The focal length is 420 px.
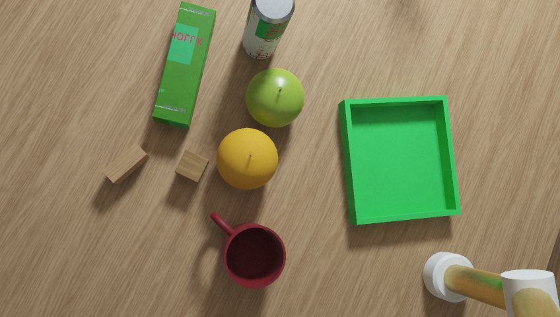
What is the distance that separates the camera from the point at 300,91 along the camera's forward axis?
1.854ft

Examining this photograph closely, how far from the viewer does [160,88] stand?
55.8 centimetres

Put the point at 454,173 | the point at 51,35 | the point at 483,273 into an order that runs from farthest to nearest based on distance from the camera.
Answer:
the point at 454,173 > the point at 51,35 > the point at 483,273

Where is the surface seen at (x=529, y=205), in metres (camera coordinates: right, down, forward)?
(0.406, 0.076, 0.683)

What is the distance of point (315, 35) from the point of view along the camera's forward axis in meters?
0.65

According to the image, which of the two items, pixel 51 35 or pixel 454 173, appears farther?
pixel 454 173

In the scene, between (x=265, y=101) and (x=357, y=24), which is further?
(x=357, y=24)

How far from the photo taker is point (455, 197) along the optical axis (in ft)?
2.06

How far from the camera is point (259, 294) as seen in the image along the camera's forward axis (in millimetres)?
590

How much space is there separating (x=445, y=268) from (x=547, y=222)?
219 mm

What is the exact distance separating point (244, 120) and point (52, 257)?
1.027 feet

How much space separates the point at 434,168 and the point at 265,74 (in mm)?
306

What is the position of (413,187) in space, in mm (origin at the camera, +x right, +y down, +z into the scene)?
(206, 45, 647)

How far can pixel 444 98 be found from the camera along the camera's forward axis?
0.64 m

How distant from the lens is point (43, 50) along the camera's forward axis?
0.57 metres

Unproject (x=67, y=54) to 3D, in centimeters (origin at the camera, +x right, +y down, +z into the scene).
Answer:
(-29.3, -14.3, 57.8)

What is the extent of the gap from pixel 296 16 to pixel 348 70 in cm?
11.6

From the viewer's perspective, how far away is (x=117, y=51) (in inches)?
23.26

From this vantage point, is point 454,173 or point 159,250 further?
point 454,173

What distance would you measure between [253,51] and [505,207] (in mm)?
469

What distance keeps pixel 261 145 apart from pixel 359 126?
18.1cm

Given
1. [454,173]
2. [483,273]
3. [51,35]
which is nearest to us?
[483,273]

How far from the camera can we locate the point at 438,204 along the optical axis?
0.65 meters
